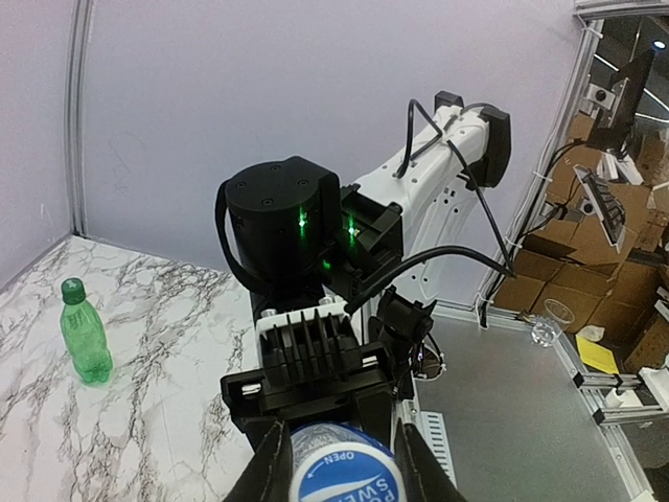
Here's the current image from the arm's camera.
[request] Assuming camera axes x forward, y left, z up, what's the position vector of the green bottle with respect to the gripper fingertips, in cm?
[reply] 26.1, 32.5, -3.6
